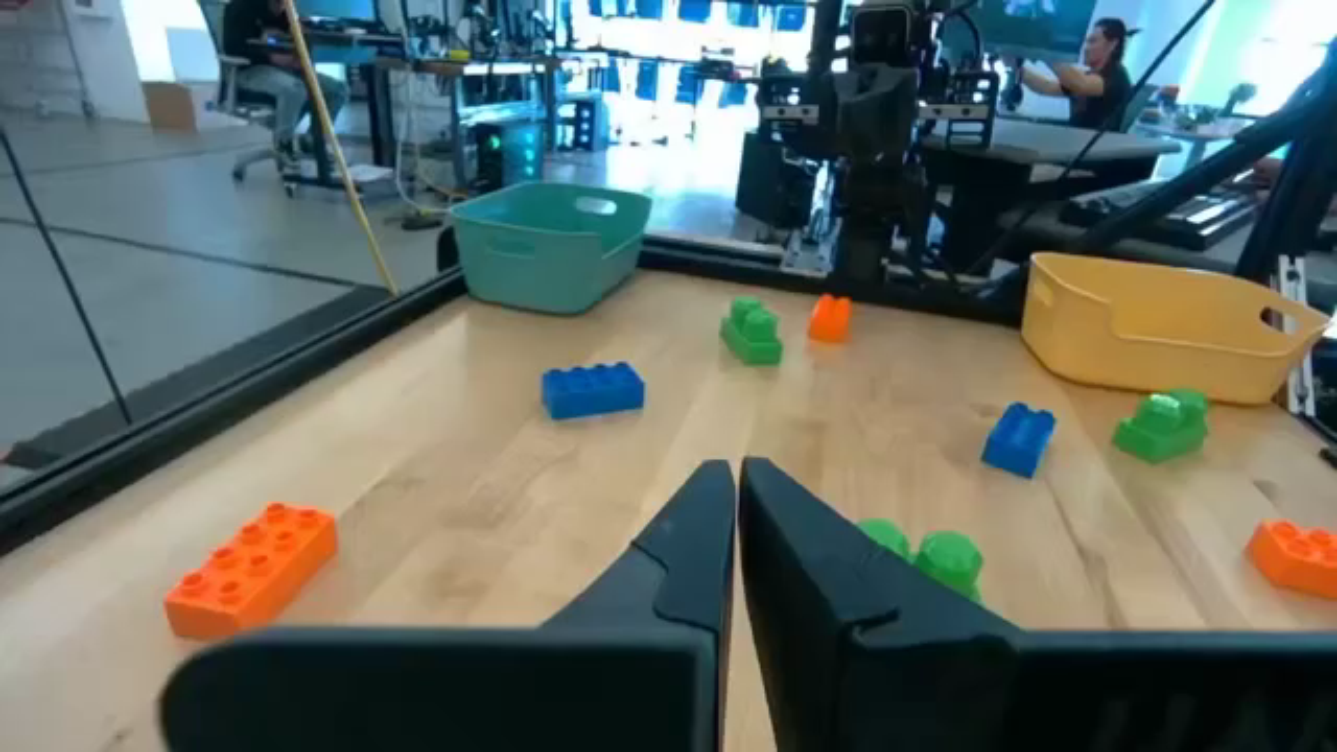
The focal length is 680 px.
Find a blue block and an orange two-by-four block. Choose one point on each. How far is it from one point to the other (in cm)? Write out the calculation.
Blue block: pixel (596, 389), depth ≈ 44.9 cm
Orange two-by-four block: pixel (235, 594), depth ≈ 26.2 cm
Offset across the image ≈ 14.4 cm
Depth offset = 44.9 − 26.2 = 18.7 cm
Distance = √(offset across the image² + depth offset²) = √(14.4² + 18.7²) = 23.6 cm
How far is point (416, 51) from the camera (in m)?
3.617
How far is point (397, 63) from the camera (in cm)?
363.2
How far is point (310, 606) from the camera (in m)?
0.283
